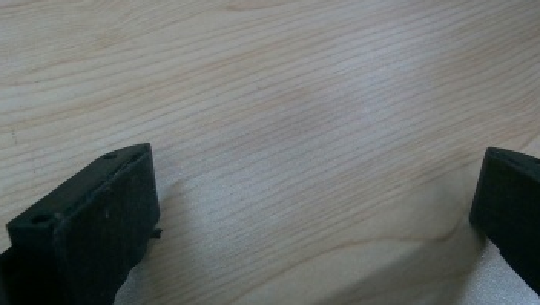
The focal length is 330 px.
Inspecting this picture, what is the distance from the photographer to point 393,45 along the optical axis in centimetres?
12.4

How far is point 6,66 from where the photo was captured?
0.415 ft

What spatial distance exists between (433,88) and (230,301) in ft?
0.318

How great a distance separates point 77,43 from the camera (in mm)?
130

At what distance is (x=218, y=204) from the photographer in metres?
0.102

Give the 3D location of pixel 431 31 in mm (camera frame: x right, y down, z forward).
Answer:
(63, -47, 126)

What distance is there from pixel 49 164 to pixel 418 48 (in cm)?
13.4

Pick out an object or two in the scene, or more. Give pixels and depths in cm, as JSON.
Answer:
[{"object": "bench", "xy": [304, 80], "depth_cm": 11.9}]

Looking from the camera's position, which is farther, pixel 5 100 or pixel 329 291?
pixel 5 100

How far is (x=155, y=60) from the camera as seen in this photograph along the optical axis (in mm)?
125

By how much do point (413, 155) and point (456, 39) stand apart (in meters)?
0.055

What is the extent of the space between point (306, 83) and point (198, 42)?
4.5 cm

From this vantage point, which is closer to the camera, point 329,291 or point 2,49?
point 329,291

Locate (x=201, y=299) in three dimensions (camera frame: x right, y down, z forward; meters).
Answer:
(-0.019, 0.040, 0.092)

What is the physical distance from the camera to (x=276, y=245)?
9.6 cm

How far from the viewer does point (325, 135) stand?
110 millimetres

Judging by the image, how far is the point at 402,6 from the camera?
5.22 inches
